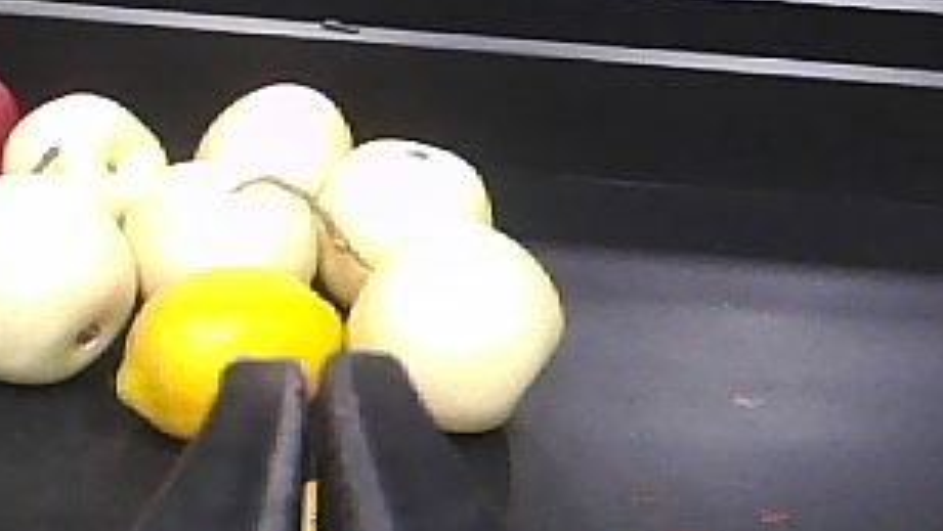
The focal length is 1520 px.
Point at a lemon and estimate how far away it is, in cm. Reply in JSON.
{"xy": [225, 314], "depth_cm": 57.4}
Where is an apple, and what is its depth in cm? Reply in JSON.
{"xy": [26, 262], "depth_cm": 59.0}
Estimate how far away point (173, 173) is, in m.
0.67
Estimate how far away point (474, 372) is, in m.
0.57
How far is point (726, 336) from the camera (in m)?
0.69
